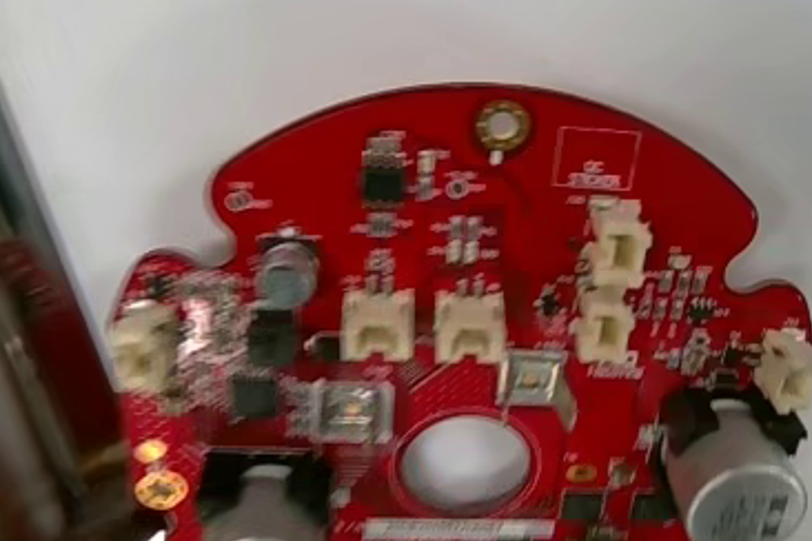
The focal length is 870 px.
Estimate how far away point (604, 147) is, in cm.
10.1
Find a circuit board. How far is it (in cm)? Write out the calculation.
Location: (560, 276)
Endpoints: (124, 409), (808, 313)
Span in pixels = sqrt((808 - 124)^2 + (409 - 313)^2) = 691 px
Physical span ≈ 9.1 cm
Depth = focal length * physical span / span in pixels = 870 * 9.1 / 691 = 11.5 cm
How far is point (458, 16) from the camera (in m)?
0.109
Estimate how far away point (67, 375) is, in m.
0.119
